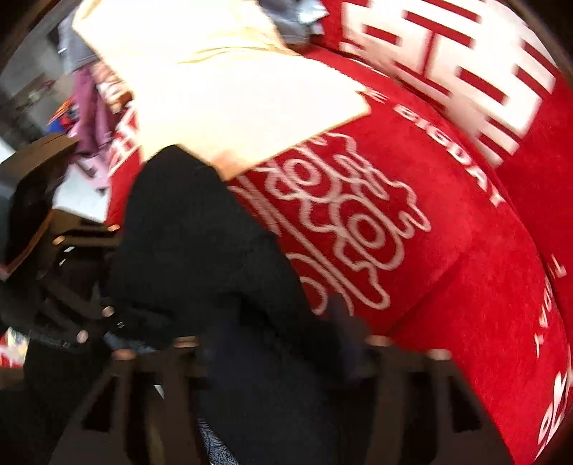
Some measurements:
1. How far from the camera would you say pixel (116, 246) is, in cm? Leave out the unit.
14.7
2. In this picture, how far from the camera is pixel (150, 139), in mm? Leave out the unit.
243
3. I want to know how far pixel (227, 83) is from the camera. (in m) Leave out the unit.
0.262
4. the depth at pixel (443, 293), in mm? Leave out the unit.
174
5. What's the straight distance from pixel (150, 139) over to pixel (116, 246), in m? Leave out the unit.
0.181
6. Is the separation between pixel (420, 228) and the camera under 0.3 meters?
Yep.
